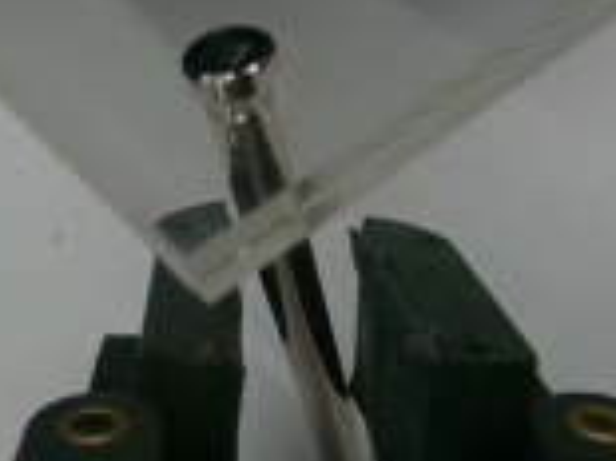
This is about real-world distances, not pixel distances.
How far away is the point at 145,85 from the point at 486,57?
65mm

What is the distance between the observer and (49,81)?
168 millimetres

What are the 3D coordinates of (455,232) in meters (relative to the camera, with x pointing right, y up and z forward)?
(0.023, 0.000, 0.143)

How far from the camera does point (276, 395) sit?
121mm

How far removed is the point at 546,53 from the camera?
6.41 inches

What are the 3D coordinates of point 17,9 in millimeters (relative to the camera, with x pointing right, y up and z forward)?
(-63, 48, 182)

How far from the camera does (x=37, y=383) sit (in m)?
0.13

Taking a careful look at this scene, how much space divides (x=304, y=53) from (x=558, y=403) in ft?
0.37

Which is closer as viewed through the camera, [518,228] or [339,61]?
[518,228]

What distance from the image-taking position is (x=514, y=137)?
155 mm

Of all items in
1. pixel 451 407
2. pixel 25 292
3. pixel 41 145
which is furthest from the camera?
pixel 41 145

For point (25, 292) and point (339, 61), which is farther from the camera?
point (339, 61)

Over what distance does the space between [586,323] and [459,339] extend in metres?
0.07

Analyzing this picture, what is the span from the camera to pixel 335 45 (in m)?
0.17

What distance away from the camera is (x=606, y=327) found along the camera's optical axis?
132 millimetres

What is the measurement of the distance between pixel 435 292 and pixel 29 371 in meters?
0.08

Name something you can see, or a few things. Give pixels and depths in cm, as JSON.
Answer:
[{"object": "metal pin", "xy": [256, 156], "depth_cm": 6.1}]

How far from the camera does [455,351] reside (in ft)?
0.23
